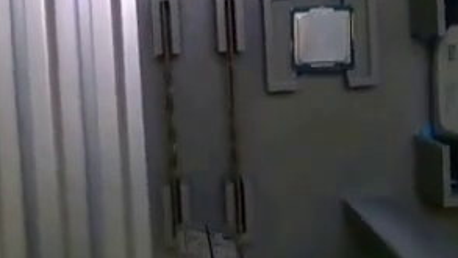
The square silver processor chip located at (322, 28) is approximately 33 mm in width.
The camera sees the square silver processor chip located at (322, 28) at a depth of 353 mm.
